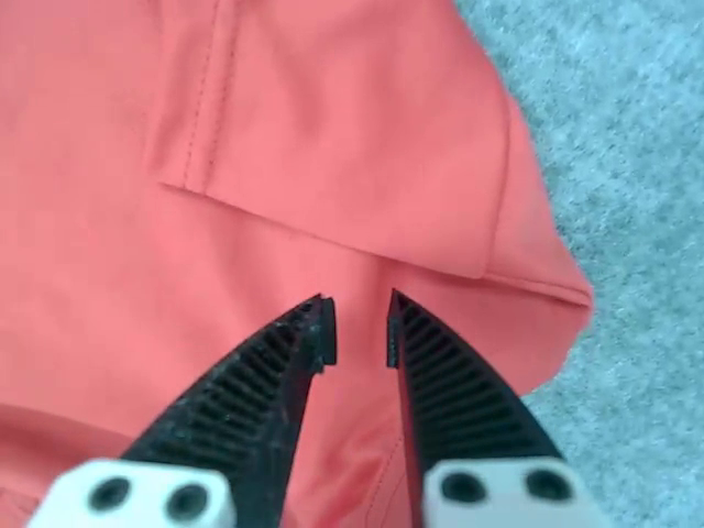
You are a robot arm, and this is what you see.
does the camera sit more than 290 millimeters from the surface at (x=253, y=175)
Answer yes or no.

No.

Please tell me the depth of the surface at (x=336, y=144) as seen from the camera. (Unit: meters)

0.145 meters, roughly.

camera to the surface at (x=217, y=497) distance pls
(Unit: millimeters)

The depth is 73 millimeters.

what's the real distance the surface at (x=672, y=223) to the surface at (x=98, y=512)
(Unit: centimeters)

Approximately 16.8 centimeters.

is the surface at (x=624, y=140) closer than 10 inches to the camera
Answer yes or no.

Yes.

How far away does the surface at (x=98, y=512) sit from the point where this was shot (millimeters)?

Roughly 72 millimeters from the viewpoint.

